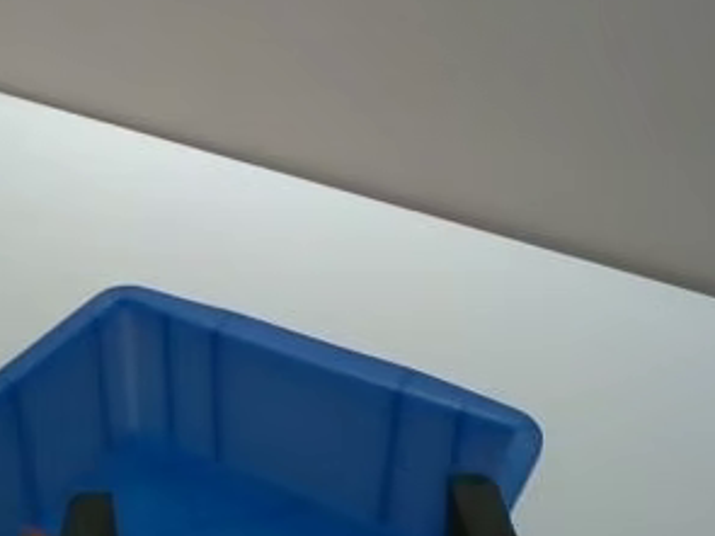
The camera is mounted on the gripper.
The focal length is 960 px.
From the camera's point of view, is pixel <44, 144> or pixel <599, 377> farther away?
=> Pixel <44, 144>
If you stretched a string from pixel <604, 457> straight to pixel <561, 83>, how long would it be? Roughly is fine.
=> 209 mm
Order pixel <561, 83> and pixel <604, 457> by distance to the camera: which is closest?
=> Pixel <604, 457>
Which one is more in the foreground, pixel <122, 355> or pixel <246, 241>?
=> Pixel <122, 355>
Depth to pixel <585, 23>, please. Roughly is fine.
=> 503 mm
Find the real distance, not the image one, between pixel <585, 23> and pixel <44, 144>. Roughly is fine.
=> 359 mm
